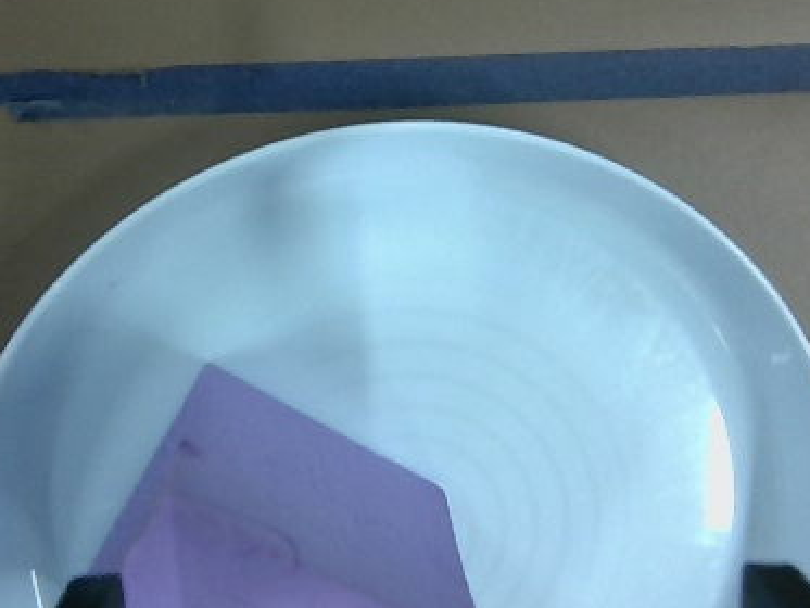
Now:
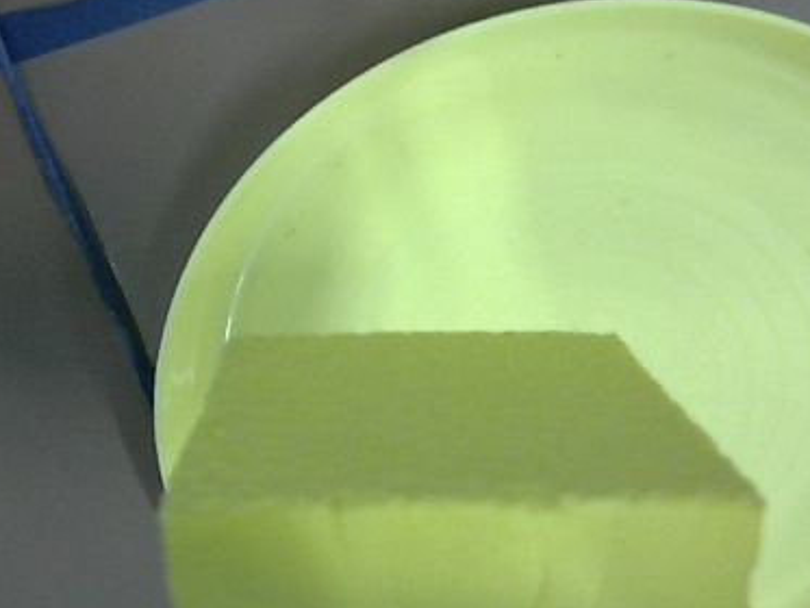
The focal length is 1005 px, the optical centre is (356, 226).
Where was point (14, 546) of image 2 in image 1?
out of view
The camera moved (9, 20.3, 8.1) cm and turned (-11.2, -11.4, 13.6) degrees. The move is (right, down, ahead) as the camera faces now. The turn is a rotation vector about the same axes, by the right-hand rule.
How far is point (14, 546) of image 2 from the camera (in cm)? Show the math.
In image 1: out of view, so can't triangulate
Estimated depth ~ 27.3 cm
